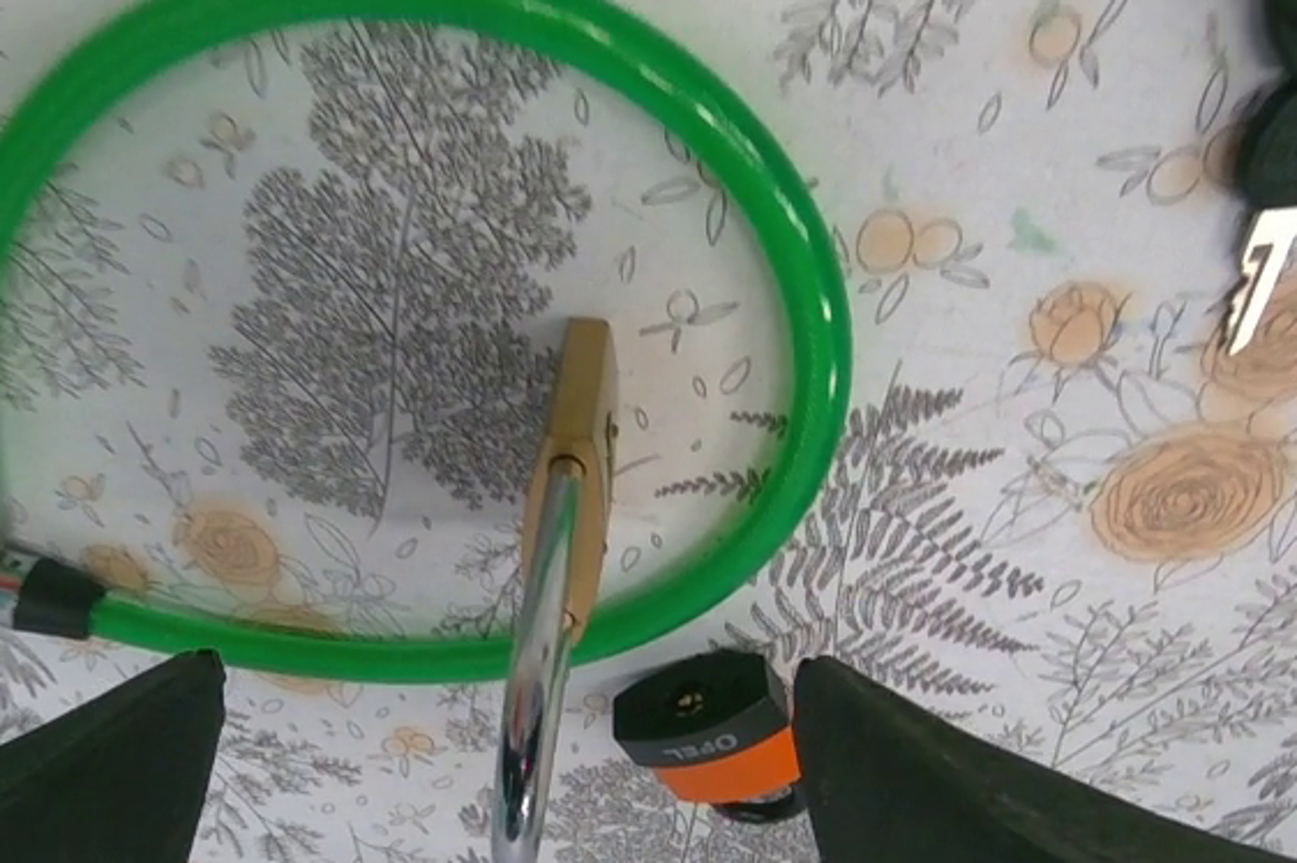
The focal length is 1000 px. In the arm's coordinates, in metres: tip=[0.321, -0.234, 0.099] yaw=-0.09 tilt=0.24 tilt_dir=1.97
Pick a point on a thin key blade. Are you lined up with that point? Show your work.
Thin key blade: pixel (1275, 224)
Going straight down, the gripper lands at: (526, 555)
Offset right in the picture ≈ 0.132 m
Offset up in the picture ≈ 0.042 m
Picture right, in the arm's axes = (cos(yaw), sin(yaw)) = (cos(-0.09), sin(-0.09)) = (0.996, -0.090)
Picture up, in the arm's axes = (-sin(yaw), cos(yaw)) = (0.090, 0.996)
Move = offset right × picture right + offset up × picture up = 0.132 × (0.996, -0.090) + 0.042 × (0.090, 0.996) = (0.135, 0.030) m
New position = tip + move = (0.321, -0.234) + (0.135, 0.030) = (0.456, -0.204) m
Length of the move = √(0.135² + 0.030²) = 0.138 m
Lined up (within 0.02 m)? 0.138 ≥ 0.02, so no
